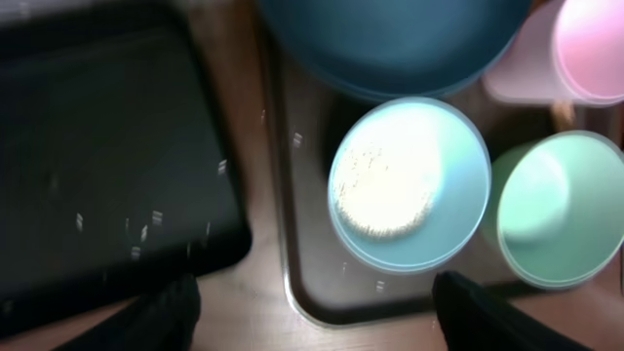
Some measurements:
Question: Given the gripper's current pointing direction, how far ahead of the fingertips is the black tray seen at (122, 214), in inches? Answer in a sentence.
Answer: The black tray seen at (122, 214) lies ahead of the gripper tips, along the gripper axis, by 5.2 inches.

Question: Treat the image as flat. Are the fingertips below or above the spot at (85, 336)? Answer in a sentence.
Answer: The fingertips appear above the spot at (85, 336) in the image.

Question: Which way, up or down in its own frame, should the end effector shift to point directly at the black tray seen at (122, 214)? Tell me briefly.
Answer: Move down.

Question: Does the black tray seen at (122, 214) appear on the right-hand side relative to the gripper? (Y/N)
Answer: N

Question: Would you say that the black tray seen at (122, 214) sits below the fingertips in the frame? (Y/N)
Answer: N.

